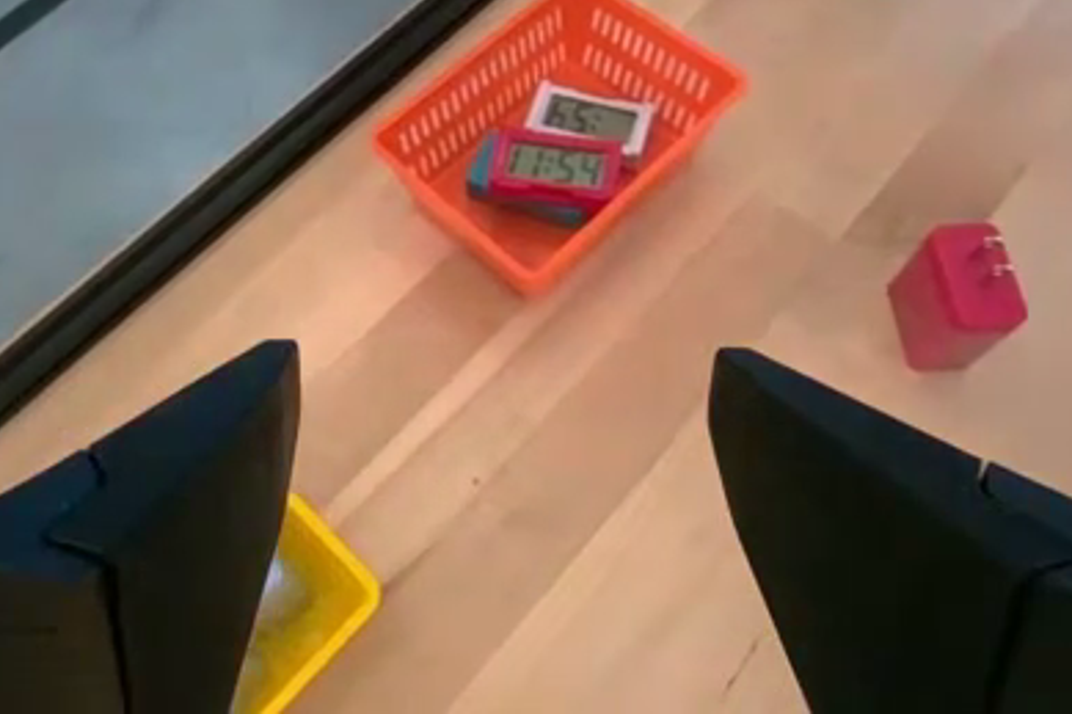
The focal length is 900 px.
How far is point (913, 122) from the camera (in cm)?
47.0
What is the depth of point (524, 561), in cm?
37.9
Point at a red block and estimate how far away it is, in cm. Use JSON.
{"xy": [952, 288], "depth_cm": 36.5}
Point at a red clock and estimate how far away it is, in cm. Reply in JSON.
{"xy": [555, 166], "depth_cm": 44.1}
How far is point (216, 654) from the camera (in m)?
0.080
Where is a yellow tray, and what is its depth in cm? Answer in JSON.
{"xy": [304, 547], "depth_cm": 36.6}
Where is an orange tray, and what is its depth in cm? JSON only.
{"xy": [585, 39], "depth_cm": 48.9}
